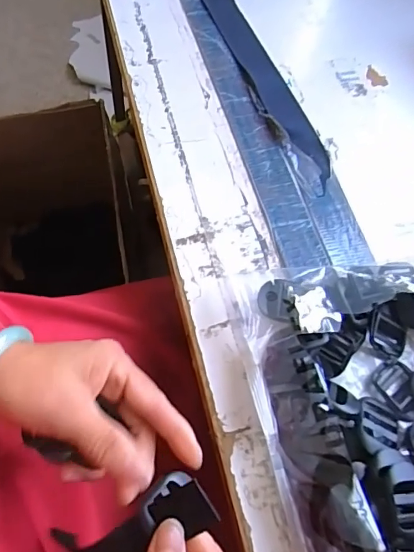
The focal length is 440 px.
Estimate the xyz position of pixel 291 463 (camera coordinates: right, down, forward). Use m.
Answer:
(0.051, 0.117, 0.310)

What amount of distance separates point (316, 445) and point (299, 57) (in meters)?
0.544

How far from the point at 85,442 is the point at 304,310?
169mm

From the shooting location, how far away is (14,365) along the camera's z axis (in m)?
0.261

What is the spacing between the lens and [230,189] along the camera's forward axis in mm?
409

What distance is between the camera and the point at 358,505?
28.9 centimetres

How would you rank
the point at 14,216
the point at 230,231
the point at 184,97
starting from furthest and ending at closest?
1. the point at 14,216
2. the point at 184,97
3. the point at 230,231

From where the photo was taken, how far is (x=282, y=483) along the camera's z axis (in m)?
0.315

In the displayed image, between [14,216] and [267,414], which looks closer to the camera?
[267,414]

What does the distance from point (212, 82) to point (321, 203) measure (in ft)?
0.587

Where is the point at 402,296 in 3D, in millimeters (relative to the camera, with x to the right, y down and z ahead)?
(151, 13, 373)

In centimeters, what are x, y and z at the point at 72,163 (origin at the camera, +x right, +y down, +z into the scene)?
(-31.8, -26.7, 97.7)

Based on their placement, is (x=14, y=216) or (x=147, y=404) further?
(x=14, y=216)

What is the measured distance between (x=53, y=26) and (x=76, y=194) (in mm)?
858

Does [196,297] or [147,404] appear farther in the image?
[196,297]

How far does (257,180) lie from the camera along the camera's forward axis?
41.4 cm

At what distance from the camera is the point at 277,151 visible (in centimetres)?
42.5

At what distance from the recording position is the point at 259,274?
0.380 metres

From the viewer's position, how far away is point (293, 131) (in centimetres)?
43.3

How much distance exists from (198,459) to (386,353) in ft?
0.543

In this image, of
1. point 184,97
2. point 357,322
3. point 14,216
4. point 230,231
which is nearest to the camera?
point 357,322

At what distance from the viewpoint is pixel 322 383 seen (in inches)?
12.15

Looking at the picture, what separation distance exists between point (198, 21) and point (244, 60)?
83mm
